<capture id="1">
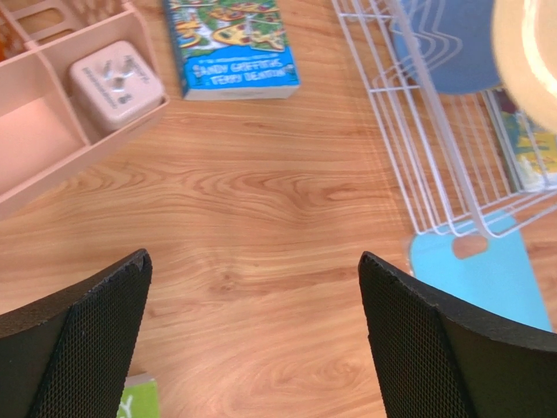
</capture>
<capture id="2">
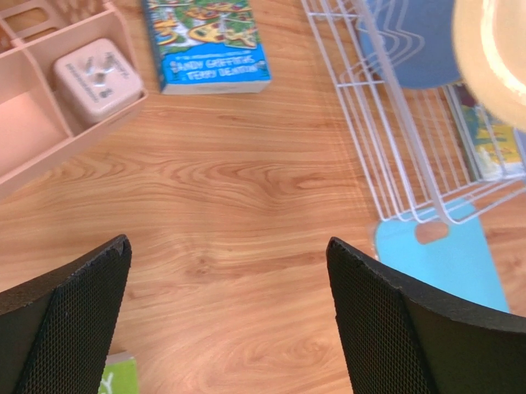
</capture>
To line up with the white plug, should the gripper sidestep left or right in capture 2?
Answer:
left
